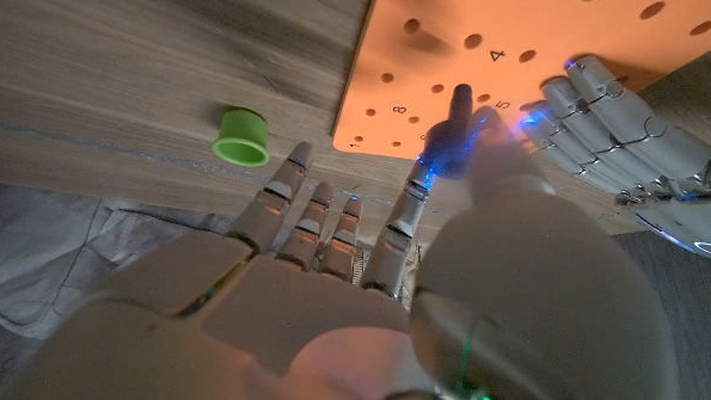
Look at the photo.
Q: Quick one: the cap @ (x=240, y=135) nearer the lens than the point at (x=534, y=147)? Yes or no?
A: Yes.
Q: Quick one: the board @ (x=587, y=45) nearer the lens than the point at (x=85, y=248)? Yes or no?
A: Yes.
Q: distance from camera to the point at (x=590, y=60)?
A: 17.6 centimeters.
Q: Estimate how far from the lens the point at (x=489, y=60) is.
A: 18.2 centimeters.
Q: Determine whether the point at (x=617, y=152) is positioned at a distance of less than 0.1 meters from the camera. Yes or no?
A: No.
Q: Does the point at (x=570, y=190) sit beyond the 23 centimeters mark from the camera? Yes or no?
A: Yes.
